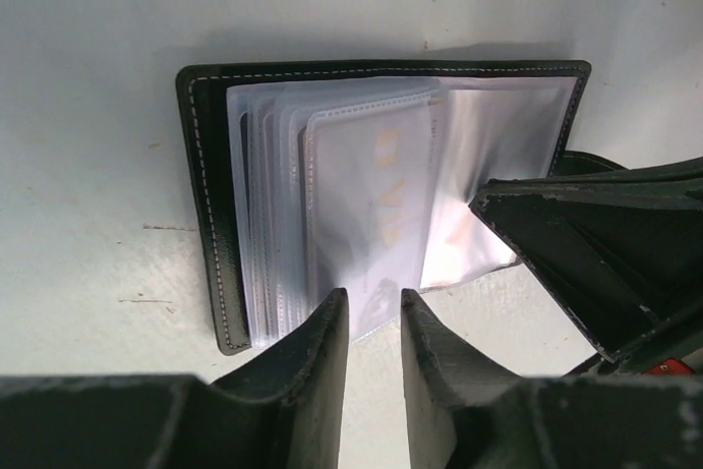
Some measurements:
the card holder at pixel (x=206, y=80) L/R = left
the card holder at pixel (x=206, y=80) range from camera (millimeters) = 113
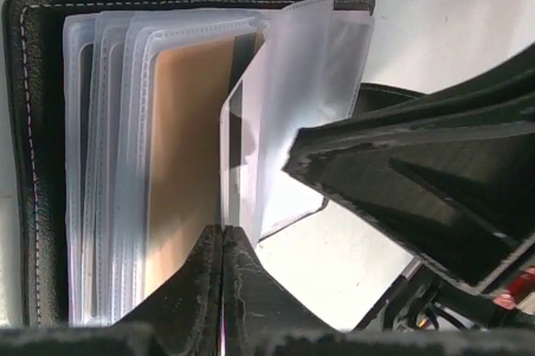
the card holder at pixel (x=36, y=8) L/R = left
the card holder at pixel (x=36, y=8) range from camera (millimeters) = 112
